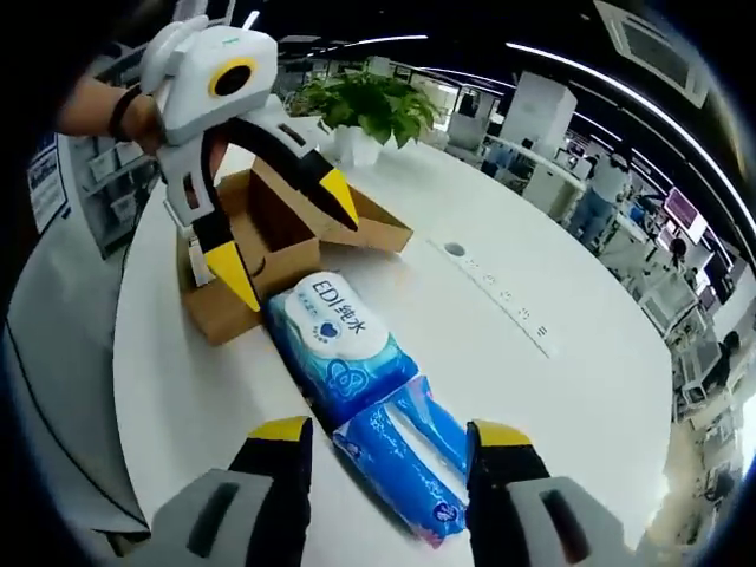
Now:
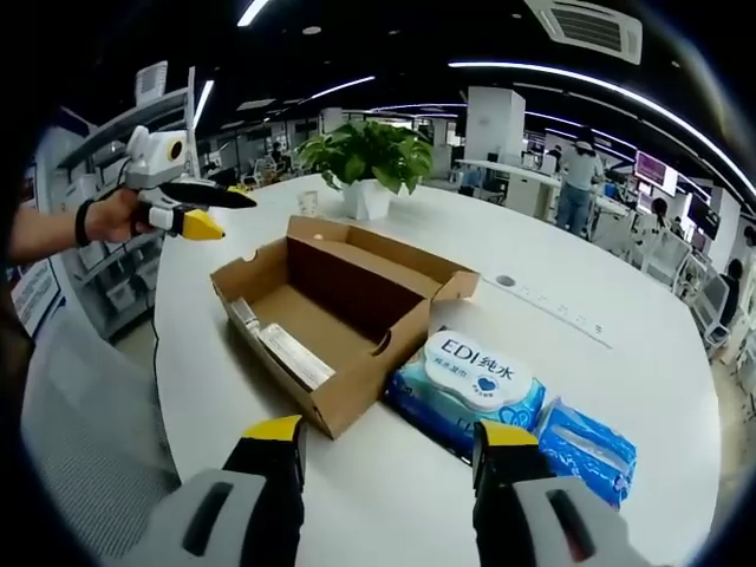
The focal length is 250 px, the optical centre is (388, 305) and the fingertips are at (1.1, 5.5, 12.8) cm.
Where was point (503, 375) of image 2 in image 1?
[353, 327]
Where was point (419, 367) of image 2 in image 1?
[284, 297]
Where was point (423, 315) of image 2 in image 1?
[313, 253]
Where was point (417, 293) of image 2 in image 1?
[310, 230]
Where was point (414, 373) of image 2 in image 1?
[278, 301]
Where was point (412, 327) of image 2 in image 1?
[299, 261]
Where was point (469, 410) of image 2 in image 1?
[304, 349]
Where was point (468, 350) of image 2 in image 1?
[335, 294]
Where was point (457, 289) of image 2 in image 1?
[366, 238]
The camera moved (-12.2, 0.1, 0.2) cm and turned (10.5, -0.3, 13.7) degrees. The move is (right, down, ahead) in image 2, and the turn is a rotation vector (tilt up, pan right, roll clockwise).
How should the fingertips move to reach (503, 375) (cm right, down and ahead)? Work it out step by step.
Match in image 1: (353, 327)
Lens distortion: too large to triangulate
Estimated depth ≈ 20.2 cm
Right of the camera ≈ 10.3 cm
Down from the camera ≈ 6.3 cm
Offset = (right, down, depth) − fingertips = (10.3, 6.3, 20.2) − (1.1, 5.5, 12.8) = (9.2, 0.8, 7.4) cm
If I closed now, would that point be between the fingertips? no
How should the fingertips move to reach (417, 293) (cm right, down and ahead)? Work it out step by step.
Match in image 1: (310, 230)
Lens distortion: small
With the camera's turn undone = (310, 230) rotated by (-10.5, 0.3, -13.7) degrees = (304, 297)
Shift in x = 304 − 417 = -113 px
Pixels from centre = 304 − 388 = -84 px
Depth = (focal length × move right − pixels from centre × move ahead) / shift = (250 × (-12.2) − (-84) × 0.2) / (-113) = (-3050 − (-16.8)) / (-113) = -3033.2 / (-113) = 26.8 cm
Right of the camera = (x − centre x) × depth / focal length = (417 − 388) × 26.8 / 250 = 3.1 cm
Down from the camera = (y − centre y) × depth / focal length = (293 − 305) × 26.8 / 250 = -1.3 cm
Offset = (right, down, depth) − fingertips = (3.1, -1.3, 26.8) − (1.1, 5.5, 12.8) = (2.0, -6.8, 14.0) cm
If I closed now, would that point be between the fingertips? no
